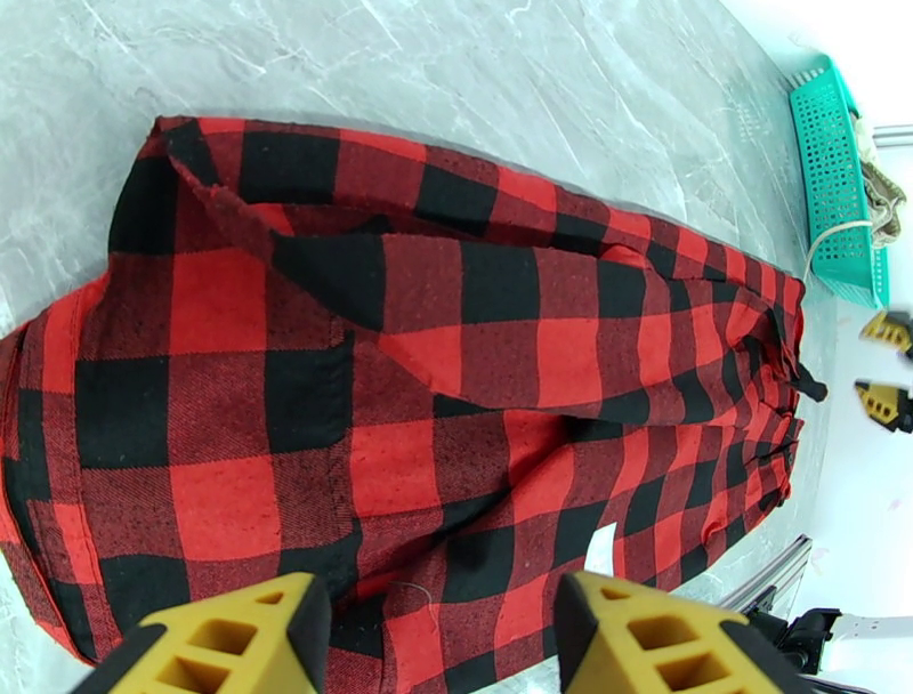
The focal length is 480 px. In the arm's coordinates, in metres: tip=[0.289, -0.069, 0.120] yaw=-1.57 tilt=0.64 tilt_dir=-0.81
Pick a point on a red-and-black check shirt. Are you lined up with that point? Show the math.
Red-and-black check shirt: at (385, 422)
Going straight down, the gripper lands at: (323, 470)
Error right in the picture: about 0.028 m
Error up in the picture: about 0.016 m
Picture right, in the arm's axes = (cos(yaw), sin(yaw)) = (cos(-1.57), sin(-1.57)) = (0.001, -1.000)
Picture up, in the arm's axes = (-sin(yaw), cos(yaw)) = (1.000, 0.001)
Move = error right * picture right + error up * picture up = 0.028 * (0.001, -1.000) + 0.016 * (1.000, 0.001) = (0.016, -0.028) m
Target = tip + move = (0.289, -0.069) + (0.016, -0.028) = (0.305, -0.097) m
Length of the move = sqrt(0.016^2 + (-0.028)^2) = 0.032 m
Lined up (within 0.02 m)? 0.032 >= 0.02, so no
